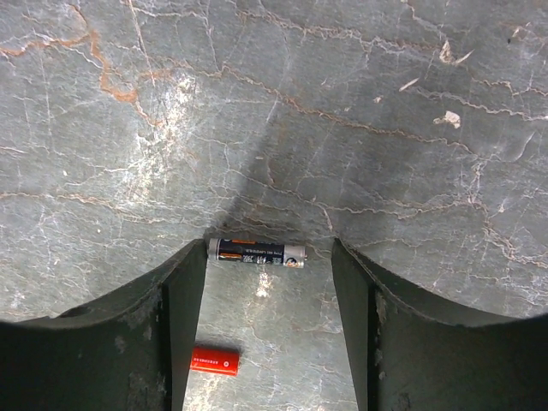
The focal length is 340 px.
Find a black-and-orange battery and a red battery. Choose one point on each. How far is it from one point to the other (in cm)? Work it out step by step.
Black-and-orange battery: pixel (256, 252), depth ≈ 14.5 cm
Red battery: pixel (215, 360), depth ≈ 16.2 cm
Difference in the image plane ≈ 5.9 cm
Depth difference = 16.2 - 14.5 = 1.7 cm
Total distance = √(difference in the image plane² + depth difference²) = √(5.9² + 1.7²) = 6.1 cm
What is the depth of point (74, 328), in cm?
5.3
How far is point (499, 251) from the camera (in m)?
0.151
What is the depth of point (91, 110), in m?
0.140
